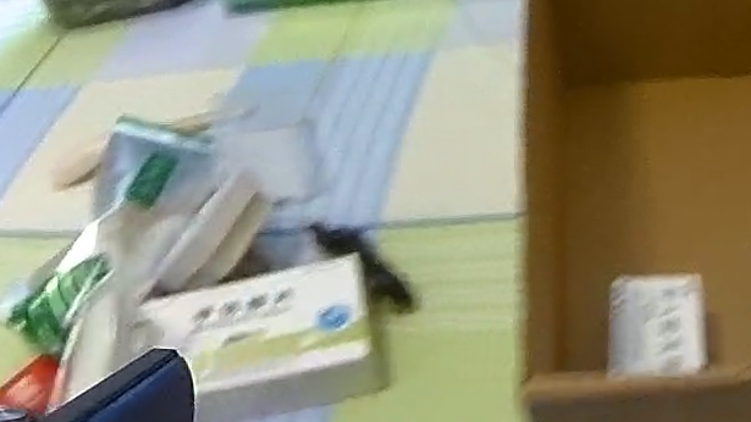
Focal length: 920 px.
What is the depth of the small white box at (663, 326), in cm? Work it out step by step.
Real span ≈ 4.1 cm
Endpoints: (608, 326), (706, 326)
Span in the image = 706 - 608 = 98 px
Distance from the camera = focal length * real span / span in the image = 920 * 4.1 / 98 = 38.5 cm
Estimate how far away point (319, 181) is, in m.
0.535
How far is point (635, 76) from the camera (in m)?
0.550
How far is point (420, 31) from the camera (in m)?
0.646
